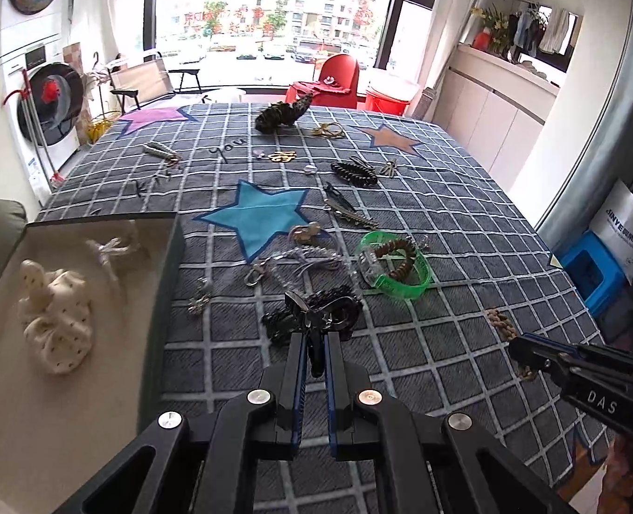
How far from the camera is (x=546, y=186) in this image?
100.7 centimetres

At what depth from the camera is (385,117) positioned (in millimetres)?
610

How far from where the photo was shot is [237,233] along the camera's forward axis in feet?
0.918

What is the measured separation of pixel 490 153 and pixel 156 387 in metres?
1.952

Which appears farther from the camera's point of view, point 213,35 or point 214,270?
point 213,35

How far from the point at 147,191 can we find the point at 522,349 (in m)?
0.414

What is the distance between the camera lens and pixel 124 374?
0.163m

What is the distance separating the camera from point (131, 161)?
35.4cm

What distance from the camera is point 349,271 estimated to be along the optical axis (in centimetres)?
26.6

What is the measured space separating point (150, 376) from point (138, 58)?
1894 mm

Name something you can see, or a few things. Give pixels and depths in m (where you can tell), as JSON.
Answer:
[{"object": "small black hair clip", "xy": [319, 314]}, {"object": "dotted white scrunchie", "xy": [57, 317]}, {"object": "black spiral tie", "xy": [353, 172]}, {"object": "open box", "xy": [164, 303], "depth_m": 0.193}, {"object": "white bow", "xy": [115, 249], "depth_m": 0.204}, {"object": "green bangle", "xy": [395, 268]}]

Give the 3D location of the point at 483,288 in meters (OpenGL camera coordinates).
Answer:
(0.184, -0.033, -0.279)

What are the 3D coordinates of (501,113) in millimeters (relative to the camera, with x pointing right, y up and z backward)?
(1121, 890, -1334)

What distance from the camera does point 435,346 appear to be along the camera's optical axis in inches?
8.80

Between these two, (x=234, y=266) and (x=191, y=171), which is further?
(x=191, y=171)

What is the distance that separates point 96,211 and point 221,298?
21.8cm

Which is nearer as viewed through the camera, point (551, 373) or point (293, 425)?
point (293, 425)

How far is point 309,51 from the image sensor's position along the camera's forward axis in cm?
176.3
